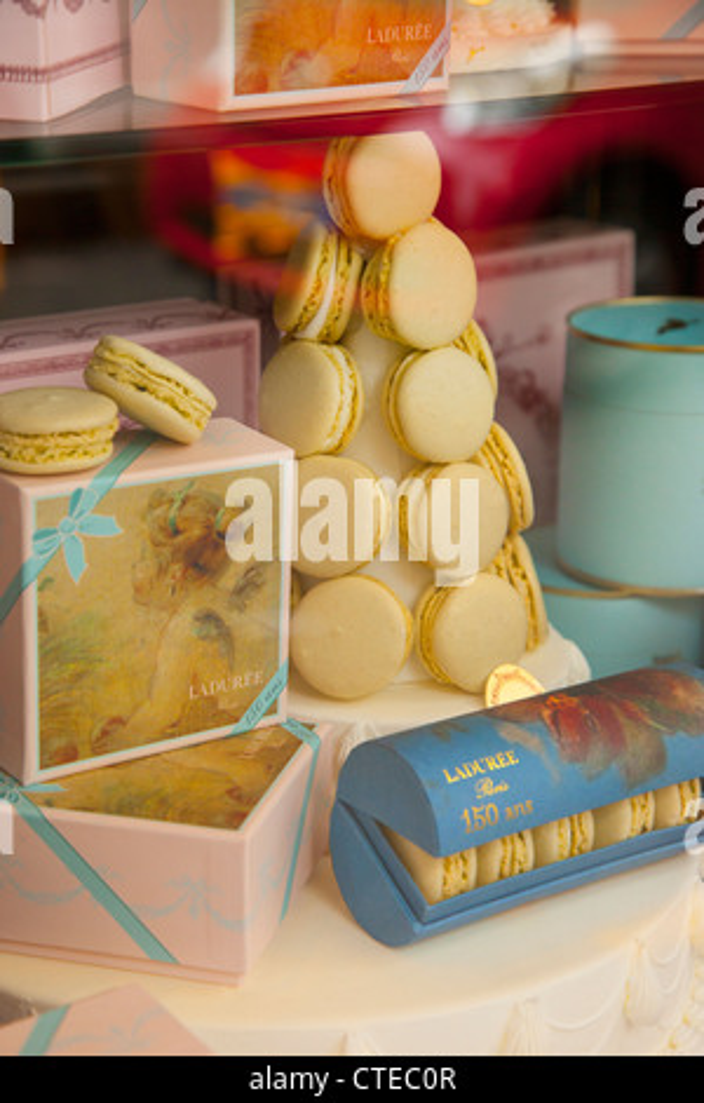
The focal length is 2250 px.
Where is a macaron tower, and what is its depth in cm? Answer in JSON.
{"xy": [397, 437], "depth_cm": 90.8}
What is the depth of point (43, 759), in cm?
83.7
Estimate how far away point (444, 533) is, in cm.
91.7
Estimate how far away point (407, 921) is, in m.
0.83
